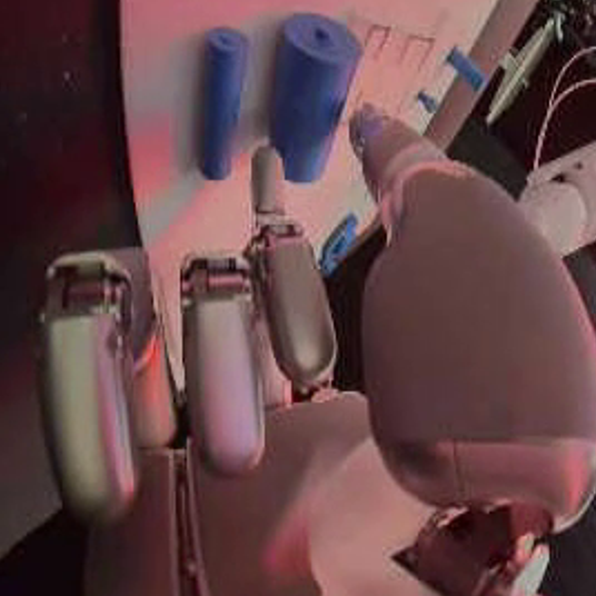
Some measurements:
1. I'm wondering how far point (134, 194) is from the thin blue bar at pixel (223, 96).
about 2.1 inches
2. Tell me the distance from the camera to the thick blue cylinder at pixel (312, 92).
about 3.8 inches
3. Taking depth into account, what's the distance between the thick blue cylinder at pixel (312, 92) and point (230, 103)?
about 1.2 inches
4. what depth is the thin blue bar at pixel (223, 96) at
about 3.5 inches
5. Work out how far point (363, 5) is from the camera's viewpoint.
about 4.4 inches
